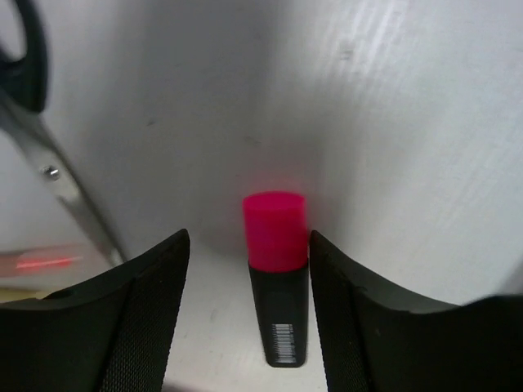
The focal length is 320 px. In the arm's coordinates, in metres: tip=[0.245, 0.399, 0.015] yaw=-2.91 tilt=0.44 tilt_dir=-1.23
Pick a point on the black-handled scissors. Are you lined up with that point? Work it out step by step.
Black-handled scissors: pixel (24, 75)
Going straight down, the gripper lands at: (248, 236)
Gap right in the image ≈ -0.084 m
Gap up in the image ≈ 0.070 m
Image right, in the arm's axes = (cos(yaw), sin(yaw)) = (cos(-2.91), sin(-2.91)) = (-0.973, -0.230)
Image up, in the arm's axes = (-sin(yaw), cos(yaw)) = (0.230, -0.973)
Move = gap right * image right + gap up * image up = -0.084 * (-0.973, -0.230) + 0.070 * (0.230, -0.973) = (0.098, -0.049) m
New position = tip + move = (0.245, 0.399) + (0.098, -0.049) = (0.343, 0.350) m
Distance to move = sqrt(0.098^2 + (-0.049)^2) = 0.110 m
Lined up (within 0.02 m)? 0.110 >= 0.02, so no
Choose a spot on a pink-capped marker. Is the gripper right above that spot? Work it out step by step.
Pink-capped marker: pixel (274, 218)
Going straight down, the gripper lands at: (248, 236)
Gap right in the image ≈ 0.013 m
Gap up in the image ≈ 0.020 m
Image right, in the arm's axes = (cos(yaw), sin(yaw)) = (cos(-2.91), sin(-2.91)) = (-0.973, -0.230)
Image up, in the arm's axes = (-sin(yaw), cos(yaw)) = (0.230, -0.973)
Move = gap right * image right + gap up * image up = 0.013 * (-0.973, -0.230) + 0.020 * (0.230, -0.973) = (-0.008, -0.022) m
New position = tip + move = (0.245, 0.399) + (-0.008, -0.022) = (0.237, 0.377) m
Distance to move = sqrt((-0.008)^2 + (-0.022)^2) = 0.023 m
Lined up (within 0.02 m)? 0.023 >= 0.02, so no
